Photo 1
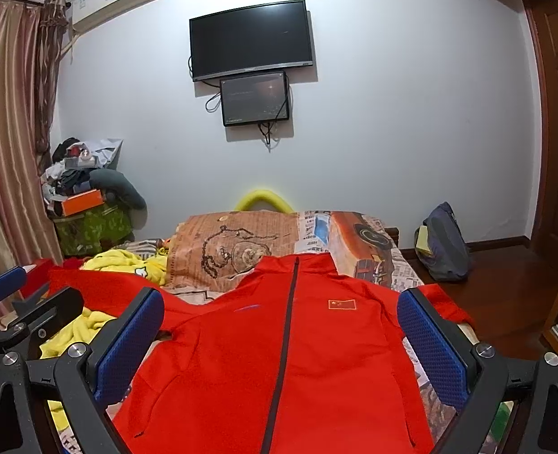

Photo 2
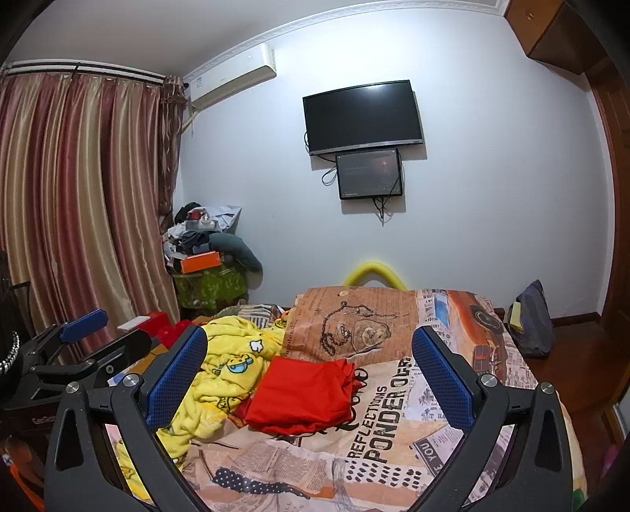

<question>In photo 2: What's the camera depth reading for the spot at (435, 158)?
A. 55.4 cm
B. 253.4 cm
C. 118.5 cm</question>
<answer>C</answer>
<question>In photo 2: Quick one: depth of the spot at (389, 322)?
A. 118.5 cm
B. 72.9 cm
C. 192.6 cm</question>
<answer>B</answer>
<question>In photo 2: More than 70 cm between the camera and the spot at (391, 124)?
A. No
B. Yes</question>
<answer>B</answer>
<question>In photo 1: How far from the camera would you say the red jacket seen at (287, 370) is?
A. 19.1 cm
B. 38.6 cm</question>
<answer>B</answer>
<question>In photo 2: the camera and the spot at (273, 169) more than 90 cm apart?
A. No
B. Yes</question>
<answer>B</answer>
